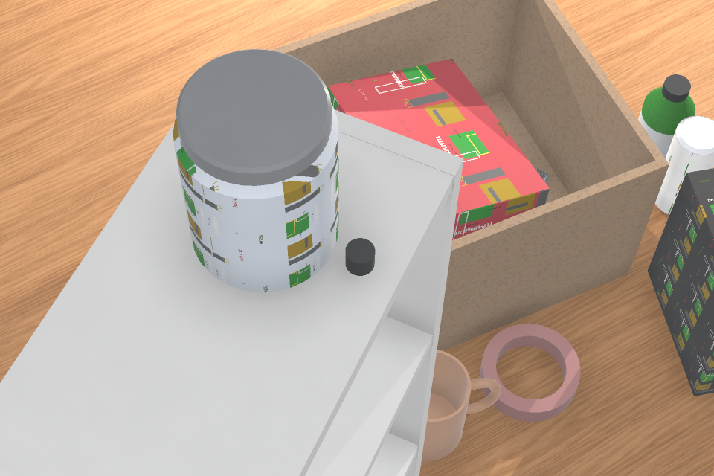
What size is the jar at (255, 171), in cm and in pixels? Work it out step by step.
Physical size ~ 14.0 cm
Edges: (255, 49), (255, 291)
Apparent size = 291 - 49 = 242 px
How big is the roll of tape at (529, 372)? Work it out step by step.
Physical size ~ 10.5 cm
Edges: (482, 359), (577, 386)
Apparent size = sqrt((577 - 482)**2 + (386 - 359)**2) = 99 px
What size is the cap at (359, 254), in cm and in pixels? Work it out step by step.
Physical size ~ 2.1 cm
Edges: (359, 238), (359, 275)
Apparent size = 275 - 238 = 37 px
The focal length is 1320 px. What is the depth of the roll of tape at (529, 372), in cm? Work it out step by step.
Depth = focal length * physical size / apparent size = 1320 * 10.5 / 99 = 140.0 cm
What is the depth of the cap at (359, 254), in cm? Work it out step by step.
Depth = focal length * physical size / apparent size = 1320 * 2.1 / 37 = 74.9 cm
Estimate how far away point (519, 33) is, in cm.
153.2
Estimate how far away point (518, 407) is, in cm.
140.0
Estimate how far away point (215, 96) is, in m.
0.678
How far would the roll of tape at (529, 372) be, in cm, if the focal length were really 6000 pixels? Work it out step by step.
Depth = focal length * physical size / apparent size = 6000 * 10.5 / 99 = 636.4 cm
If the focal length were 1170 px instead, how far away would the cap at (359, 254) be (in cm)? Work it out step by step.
Depth = focal length * physical size / apparent size = 1170 * 2.1 / 37 = 66.4 cm
